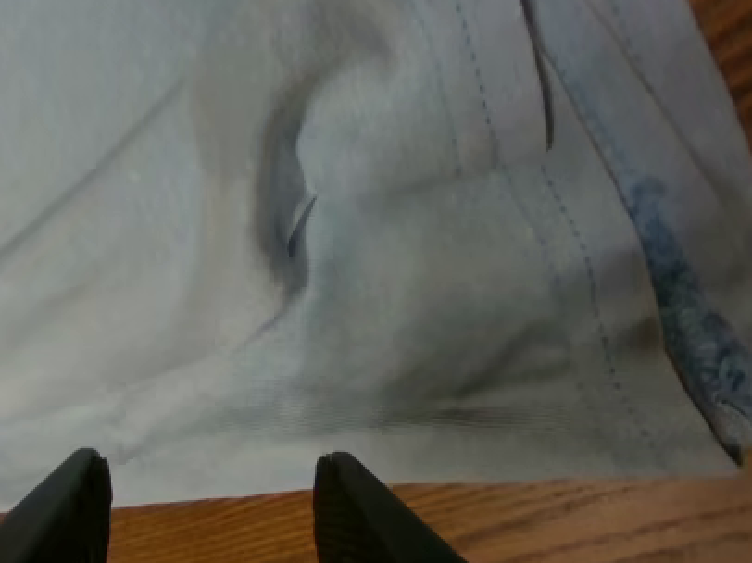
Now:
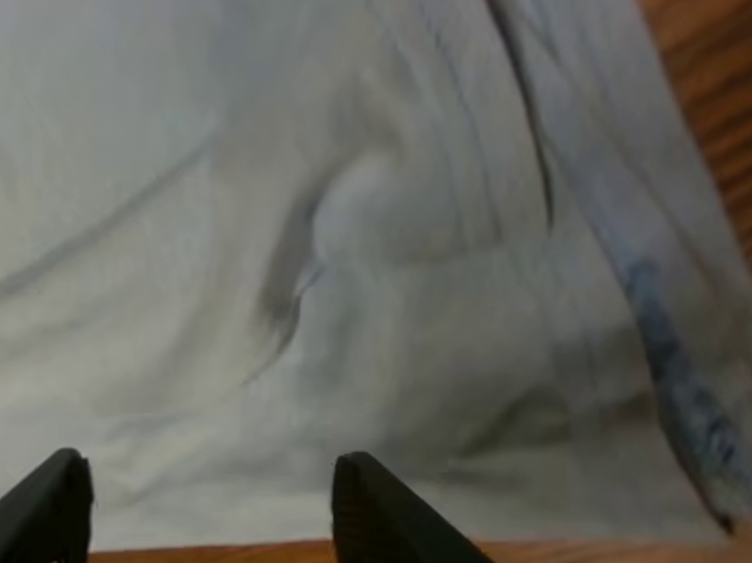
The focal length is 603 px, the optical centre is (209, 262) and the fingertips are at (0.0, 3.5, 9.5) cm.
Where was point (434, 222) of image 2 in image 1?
[426, 141]
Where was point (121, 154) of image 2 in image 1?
[99, 95]
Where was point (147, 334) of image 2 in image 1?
[148, 292]
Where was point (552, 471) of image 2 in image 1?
[552, 408]
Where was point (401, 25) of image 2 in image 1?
out of view
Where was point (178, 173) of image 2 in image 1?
[158, 110]
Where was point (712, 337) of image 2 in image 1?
[722, 257]
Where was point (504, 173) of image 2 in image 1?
[499, 82]
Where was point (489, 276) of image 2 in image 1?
[486, 202]
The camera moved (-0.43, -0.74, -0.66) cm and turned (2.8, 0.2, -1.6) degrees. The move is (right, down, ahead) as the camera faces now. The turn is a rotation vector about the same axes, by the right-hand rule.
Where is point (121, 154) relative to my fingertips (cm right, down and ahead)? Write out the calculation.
Same point in image 1: (99, 95)
Lens distortion: small
With the camera's turn undone = (99, 95) rotated by (-2.8, -0.2, 1.6) degrees = (102, 123)
Parallax in y = 123 - 154 = -31 px
Pixels from centre = 123 - 262 = -139 px
Depth = (focal length * move down - pixels from centre * move ahead) / parallax = (603 * (-0.74) - (-139) * (-0.66)) / (-31) = (-446.22 - 91.74) / (-31) = -537.96 / (-31) = 17.4 cm
Right of the camera = (x - centre x) * depth / focal length = (121 - 209) * 17.4 / 603 = -2.5 cm
Down from the camera = (y - centre y) * depth / focal length = (154 - 262) * 17.4 / 603 = -3.1 cm
From the fingertips = (right, down, depth) - fingertips = (-2.5, -3.1, 17.4) - (0.0, 3.5, 9.5) = (-2.5, -6.6, 7.9) cm
Between the fingers? no
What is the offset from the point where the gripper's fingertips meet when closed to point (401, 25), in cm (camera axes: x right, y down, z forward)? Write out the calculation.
Same point in image 1: out of view, so can't triangulate
Depth by eye ~ 12.3 cm
Right of the camera = (x - centre x) * depth / focal length = (401 - 209) * 12.3 / 603 = 3.9 cm
Down from the camera = (y - centre y) * depth / focal length = (25 - 262) * 12.3 / 603 = -4.8 cm
From the fingertips = (right, down, depth) - fingertips = (3.9, -4.8, 12.3) - (0.0, 3.5, 9.5) = (3.9, -8.3, 2.8) cm
Between the fingers? no
